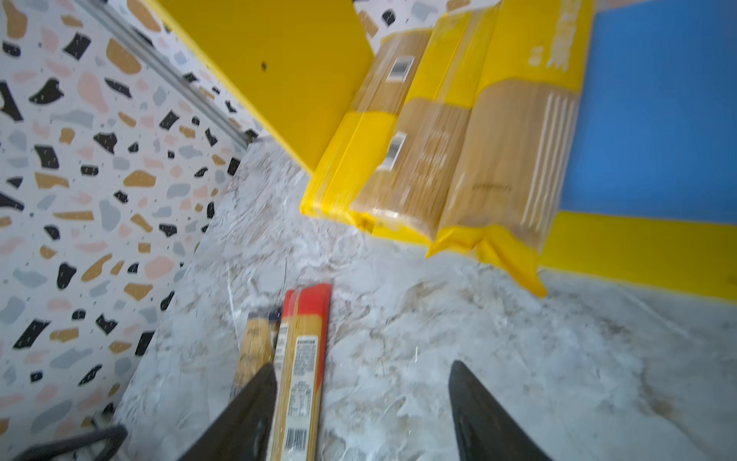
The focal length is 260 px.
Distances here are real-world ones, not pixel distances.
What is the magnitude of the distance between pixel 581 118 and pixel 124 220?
0.84 metres

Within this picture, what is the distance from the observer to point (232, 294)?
0.53 m

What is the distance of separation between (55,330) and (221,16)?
0.70 metres

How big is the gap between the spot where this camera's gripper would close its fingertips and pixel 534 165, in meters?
0.17

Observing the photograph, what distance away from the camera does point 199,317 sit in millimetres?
553

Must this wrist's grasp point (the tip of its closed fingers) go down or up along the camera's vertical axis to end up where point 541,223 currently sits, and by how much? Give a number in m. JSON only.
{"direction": "up", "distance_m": 0.053}

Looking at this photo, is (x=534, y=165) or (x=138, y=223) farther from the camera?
(x=138, y=223)

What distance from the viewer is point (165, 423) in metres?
0.47

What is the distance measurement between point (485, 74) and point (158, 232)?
0.78 meters

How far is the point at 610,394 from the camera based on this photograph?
9.33 inches

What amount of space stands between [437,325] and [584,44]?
29.4 centimetres

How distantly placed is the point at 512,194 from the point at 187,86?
0.82 m

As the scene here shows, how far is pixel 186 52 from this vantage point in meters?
0.59

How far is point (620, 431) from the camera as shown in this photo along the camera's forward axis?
0.738 feet

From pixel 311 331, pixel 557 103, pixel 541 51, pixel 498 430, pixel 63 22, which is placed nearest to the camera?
pixel 498 430

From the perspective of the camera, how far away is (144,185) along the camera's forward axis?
0.64 m

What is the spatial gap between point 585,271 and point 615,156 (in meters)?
0.14

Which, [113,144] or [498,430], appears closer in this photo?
[498,430]

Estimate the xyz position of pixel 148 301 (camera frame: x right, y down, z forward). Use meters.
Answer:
(-0.538, 0.172, 0.651)

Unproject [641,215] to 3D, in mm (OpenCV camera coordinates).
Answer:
(181, -8, 167)

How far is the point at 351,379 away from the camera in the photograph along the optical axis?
13.81 inches

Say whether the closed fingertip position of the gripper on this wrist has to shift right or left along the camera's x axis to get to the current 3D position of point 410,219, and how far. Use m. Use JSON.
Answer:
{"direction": "right", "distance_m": 0.041}

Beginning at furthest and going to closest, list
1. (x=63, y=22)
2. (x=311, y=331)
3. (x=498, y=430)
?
(x=63, y=22) → (x=311, y=331) → (x=498, y=430)

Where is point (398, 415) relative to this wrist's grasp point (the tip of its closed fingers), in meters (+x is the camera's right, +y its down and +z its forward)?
(0.044, 0.157, 0.213)

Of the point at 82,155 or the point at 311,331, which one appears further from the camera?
the point at 82,155

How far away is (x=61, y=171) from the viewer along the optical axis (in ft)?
1.71

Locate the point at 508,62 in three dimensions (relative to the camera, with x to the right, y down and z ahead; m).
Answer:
(0.125, -0.132, 0.221)
